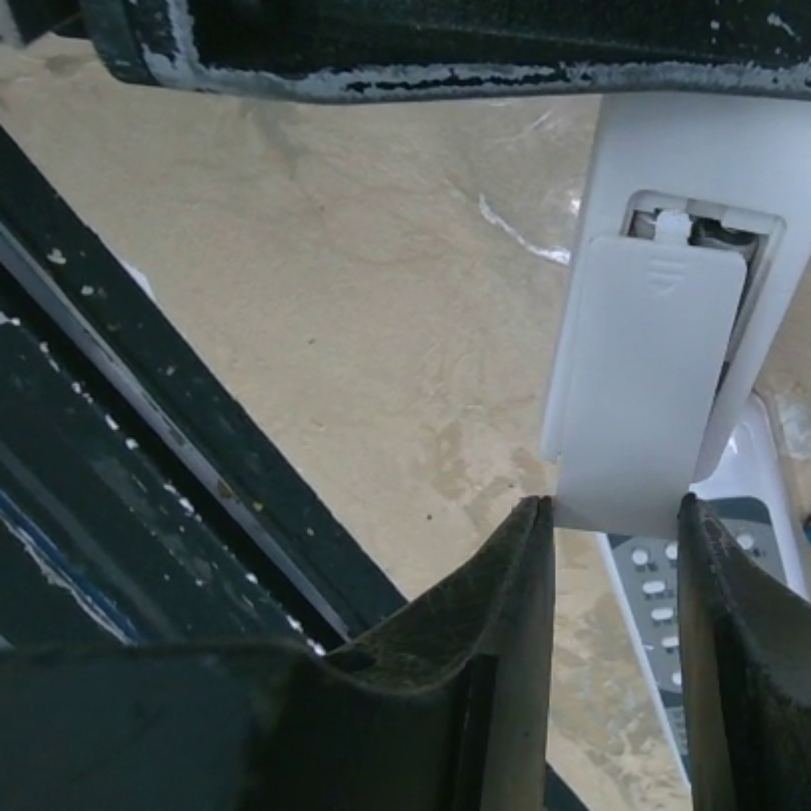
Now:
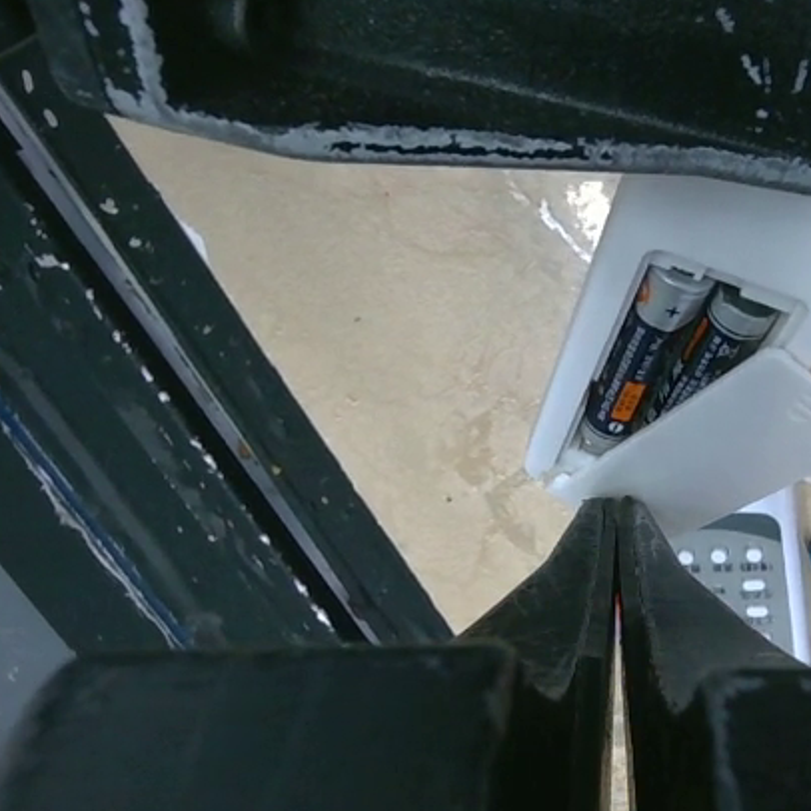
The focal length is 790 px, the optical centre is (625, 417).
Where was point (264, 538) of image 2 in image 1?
[251, 577]
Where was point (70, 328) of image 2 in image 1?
[31, 384]
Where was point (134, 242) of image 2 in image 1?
[86, 290]
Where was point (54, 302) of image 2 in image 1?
[12, 360]
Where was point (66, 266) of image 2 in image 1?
[17, 322]
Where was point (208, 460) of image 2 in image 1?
[184, 503]
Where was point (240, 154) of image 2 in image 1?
[171, 186]
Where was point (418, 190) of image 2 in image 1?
[353, 200]
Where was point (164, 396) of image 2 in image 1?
[132, 443]
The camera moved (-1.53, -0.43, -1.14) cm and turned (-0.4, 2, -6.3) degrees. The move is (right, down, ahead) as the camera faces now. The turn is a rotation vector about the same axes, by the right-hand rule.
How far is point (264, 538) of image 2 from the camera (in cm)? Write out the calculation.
Same point in image 1: (251, 577)
Lens distortion: small
Corrected for the turn = (251, 577) rotated by (0.4, -2, 6.3) degrees = (202, 530)
Parallax in x = 202 - 264 = -62 px
Pixels from centre = 202 - 625 = -423 px
Depth = (focal length × move right - pixels from centre × move ahead) / parallax = (790 × (-1.53) - (-423) × (-1.14)) / (-62) = (-1208.7 - 482.22) / (-62) = -1690.92 / (-62) = 27.3 cm
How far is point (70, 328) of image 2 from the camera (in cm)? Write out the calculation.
Same point in image 1: (31, 384)
Lens distortion: too large to triangulate
Depth ≈ 25.2 cm
